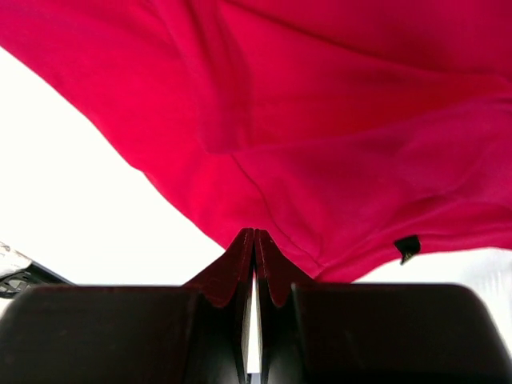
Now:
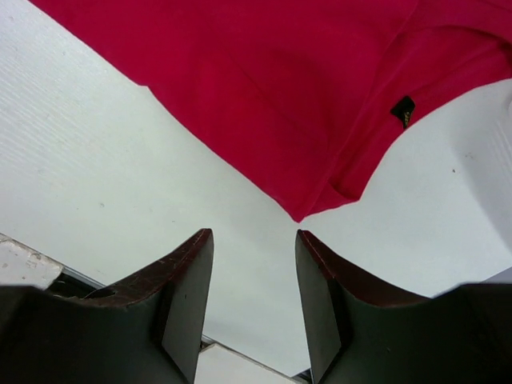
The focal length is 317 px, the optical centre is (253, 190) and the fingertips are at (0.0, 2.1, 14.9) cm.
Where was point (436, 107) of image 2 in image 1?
[441, 251]
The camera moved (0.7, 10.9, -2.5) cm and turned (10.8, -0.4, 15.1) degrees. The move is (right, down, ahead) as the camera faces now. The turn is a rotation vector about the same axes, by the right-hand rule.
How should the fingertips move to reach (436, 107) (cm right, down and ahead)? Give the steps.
Same point in image 1: (441, 251)
Lens distortion: small
Corrected for the turn = (441, 251) rotated by (-10.8, 0.4, -15.1) degrees = (470, 260)
Shift in y = 260 − 107 = 153 px
Pixels from centre = 260 − 190 = 70 px
Depth = (focal length × move down − pixels from centre × move ahead) ÷ shift = (317 × 10.9 − 70 × (-2.5)) ÷ 153 = (3455.3 − (-175)) ÷ 153 = 3630.3 ÷ 153 = 23.7 cm
Right of the camera ≈ 13.9 cm
Down from the camera ≈ -6.3 cm
Offset = (right, down, depth) − fingertips = (13.9, -6.3, 23.7) − (0.0, 2.1, 14.9) = (13.9, -8.4, 8.8) cm
Between the fingers? no
